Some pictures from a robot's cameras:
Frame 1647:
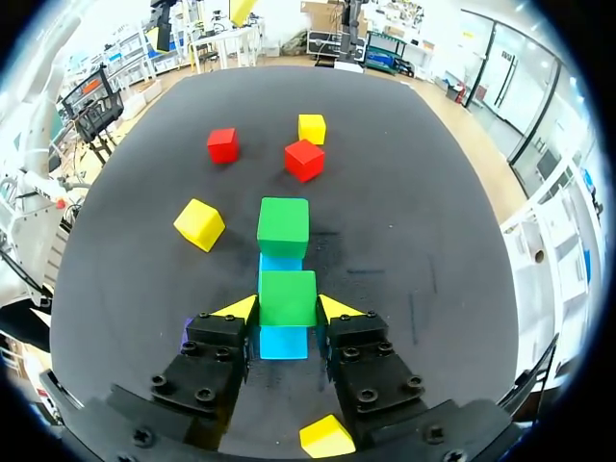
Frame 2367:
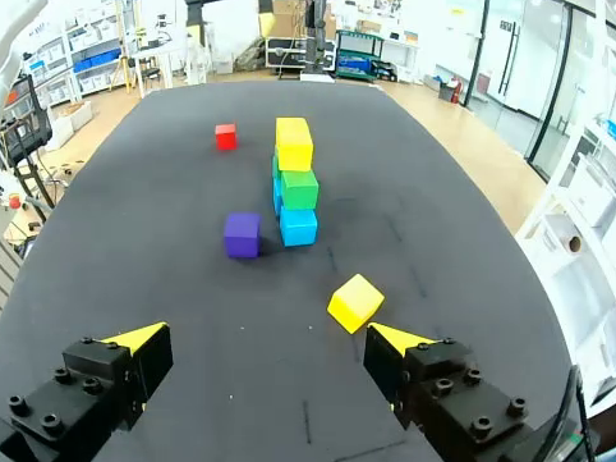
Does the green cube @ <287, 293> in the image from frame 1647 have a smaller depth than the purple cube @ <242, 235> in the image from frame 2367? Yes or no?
yes
